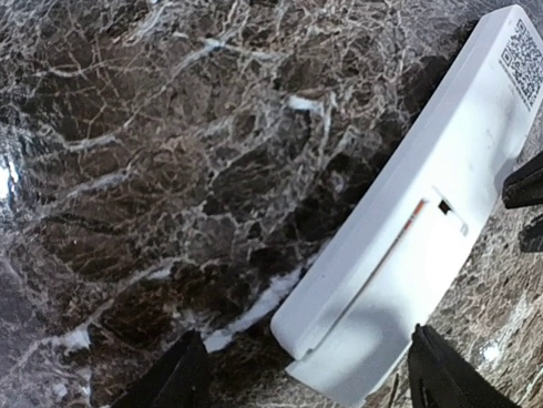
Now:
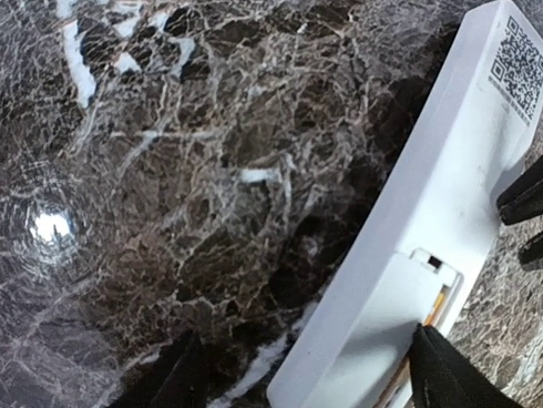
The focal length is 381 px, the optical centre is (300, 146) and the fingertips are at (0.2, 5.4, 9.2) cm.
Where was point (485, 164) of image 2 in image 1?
[493, 130]
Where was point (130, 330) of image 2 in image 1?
[145, 239]
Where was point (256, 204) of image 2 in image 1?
[297, 131]
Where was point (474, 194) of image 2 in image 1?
[483, 154]
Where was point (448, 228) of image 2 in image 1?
[459, 176]
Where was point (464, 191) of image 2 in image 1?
[475, 148]
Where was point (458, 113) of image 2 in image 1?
[473, 81]
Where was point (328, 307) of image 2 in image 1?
[345, 235]
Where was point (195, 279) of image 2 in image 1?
[226, 193]
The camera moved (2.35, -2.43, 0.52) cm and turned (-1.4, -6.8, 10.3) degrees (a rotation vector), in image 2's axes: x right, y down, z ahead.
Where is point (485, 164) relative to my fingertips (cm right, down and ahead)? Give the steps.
In image 1: (493, 130)
Lens distortion: too large to triangulate
Estimated depth ≈ 10.1 cm
Right of the camera ≈ 5.3 cm
Down from the camera ≈ 0.5 cm
Offset = (right, down, depth) − fingertips = (5.3, 0.5, 10.1) − (0.2, 5.4, 9.2) = (5.1, -4.9, 0.9) cm
Between the fingers? no
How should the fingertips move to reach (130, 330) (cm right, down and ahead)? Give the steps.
In image 1: (145, 239)
Lens distortion: too large to triangulate
Estimated depth ≈ 9.2 cm
Right of the camera ≈ -4.9 cm
Down from the camera ≈ 5.2 cm
Offset = (right, down, depth) − fingertips = (-4.9, 5.2, 9.2) − (0.2, 5.4, 9.2) = (-5.1, -0.2, 0.0) cm
Between the fingers? no
